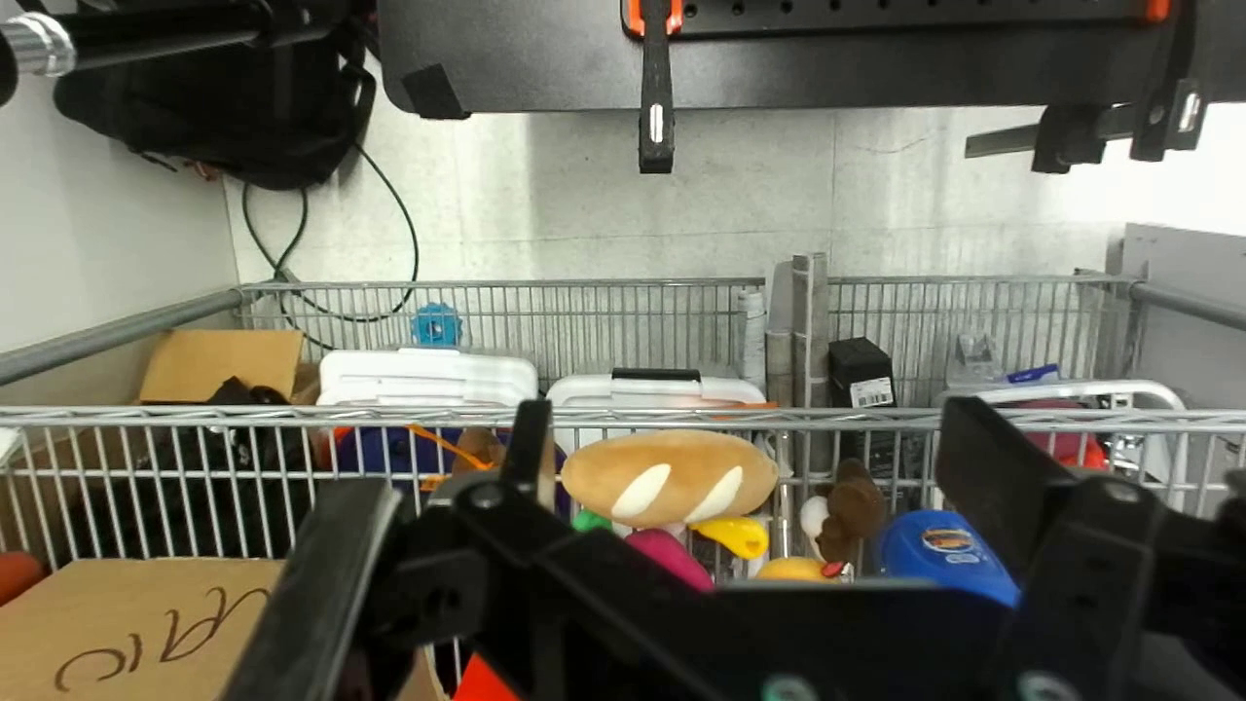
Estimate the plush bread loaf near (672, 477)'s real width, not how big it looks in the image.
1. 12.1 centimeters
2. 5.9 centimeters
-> 2. 5.9 centimeters
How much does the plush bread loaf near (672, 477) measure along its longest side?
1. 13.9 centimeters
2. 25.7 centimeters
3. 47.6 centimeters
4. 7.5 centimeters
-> 1. 13.9 centimeters
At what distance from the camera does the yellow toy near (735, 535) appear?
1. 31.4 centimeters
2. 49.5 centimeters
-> 2. 49.5 centimeters
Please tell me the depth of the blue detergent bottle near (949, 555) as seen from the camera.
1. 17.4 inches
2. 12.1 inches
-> 1. 17.4 inches
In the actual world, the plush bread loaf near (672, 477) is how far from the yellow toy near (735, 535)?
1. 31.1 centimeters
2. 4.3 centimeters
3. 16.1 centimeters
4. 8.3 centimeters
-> 4. 8.3 centimeters
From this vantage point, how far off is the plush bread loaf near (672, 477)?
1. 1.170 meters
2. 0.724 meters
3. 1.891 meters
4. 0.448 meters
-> 4. 0.448 meters
